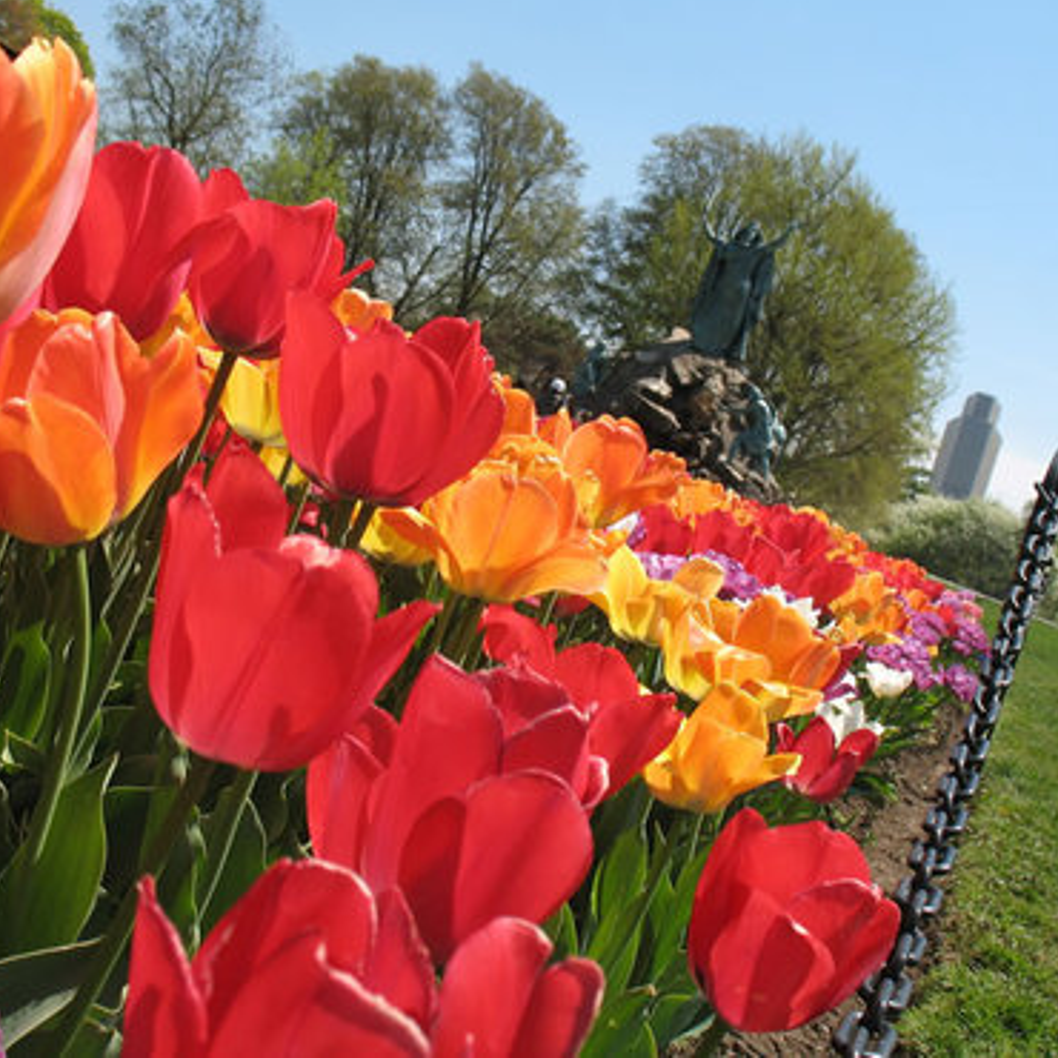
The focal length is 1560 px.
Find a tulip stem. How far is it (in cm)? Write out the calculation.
Location: (67, 707)
Endpoints: (32, 864), (84, 547)
Apparent size = √((84 − 32)² + (864 − 547)²) = 321 px
Physical size ≈ 8.4 cm
Depth = focal length × physical size / apparent size = 1560 × 8.4 / 321 = 40.8 cm
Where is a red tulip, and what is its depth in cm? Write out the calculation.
Location: (264, 627)
Endpoints: (215, 467), (313, 756)
Apparent size = √((313 − 215)² + (756 − 467)²) = 305 px
Physical size ≈ 6.8 cm
Depth = focal length × physical size / apparent size = 1560 × 6.8 / 305 = 34.8 cm
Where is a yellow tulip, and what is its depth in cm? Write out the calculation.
Location: (504, 533)
Endpoints: (381, 513), (599, 547)
Apparent size = √((599 − 381)² + (547 − 513)²) = 221 px
Physical size ≈ 8.5 cm
Depth = focal length × physical size / apparent size = 1560 × 8.5 / 221 = 60.0 cm
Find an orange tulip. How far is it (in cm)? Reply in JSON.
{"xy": [58, 427], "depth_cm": 40.5}
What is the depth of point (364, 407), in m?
0.509
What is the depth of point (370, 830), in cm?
35.4
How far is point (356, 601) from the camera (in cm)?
34.5
